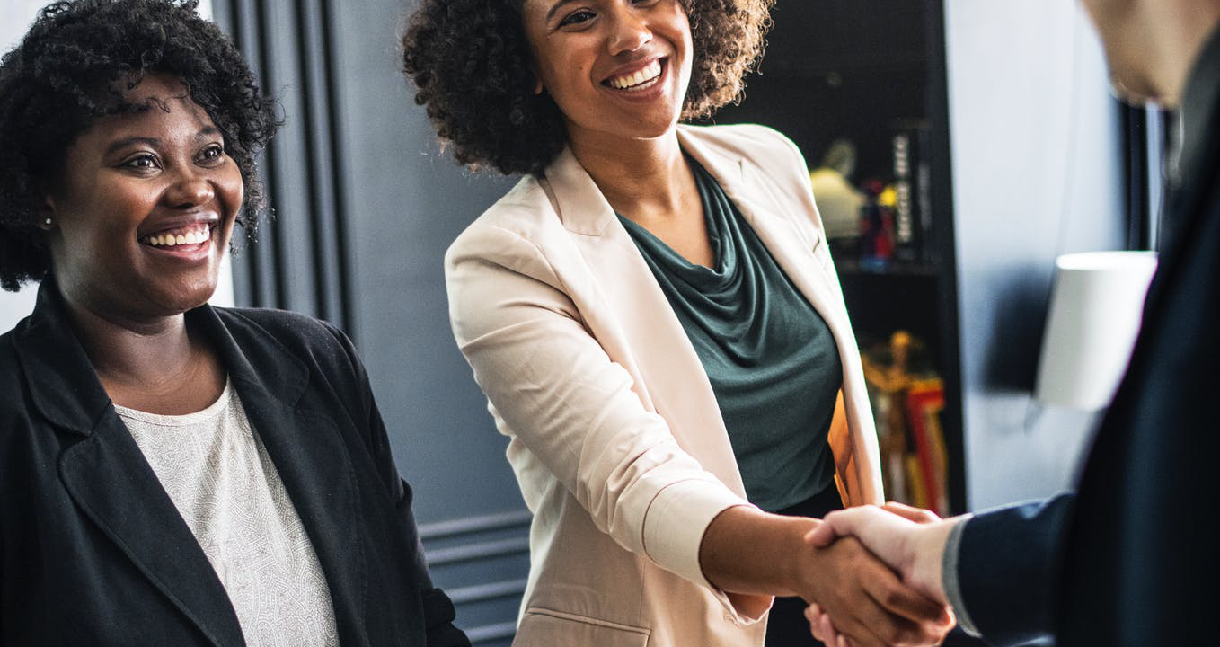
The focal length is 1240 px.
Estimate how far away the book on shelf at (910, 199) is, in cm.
308.6
